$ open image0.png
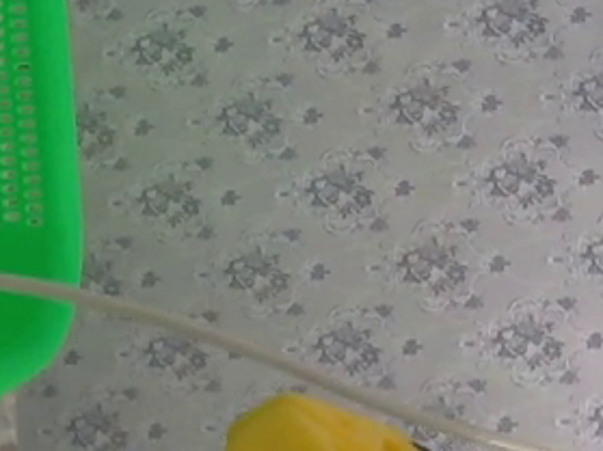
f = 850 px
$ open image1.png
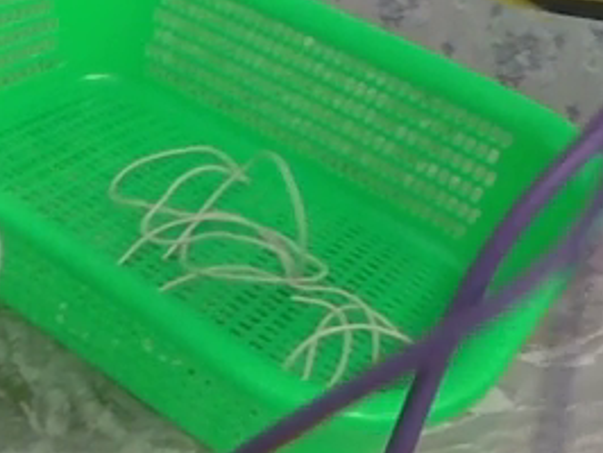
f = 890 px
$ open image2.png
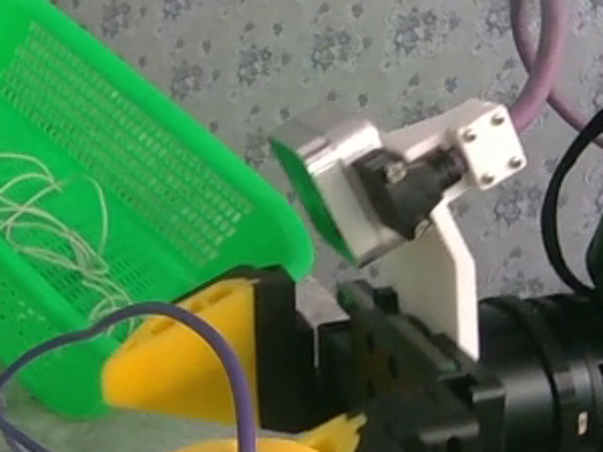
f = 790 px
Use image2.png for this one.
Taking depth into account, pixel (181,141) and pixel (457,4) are 28.8 centimeters apart.
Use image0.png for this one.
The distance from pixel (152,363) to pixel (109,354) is 3.5 centimeters.
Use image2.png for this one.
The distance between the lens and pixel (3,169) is 59.4 centimeters.
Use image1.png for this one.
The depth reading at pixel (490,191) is 48.9 centimeters.
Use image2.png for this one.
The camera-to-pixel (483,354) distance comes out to 23.7 centimeters.
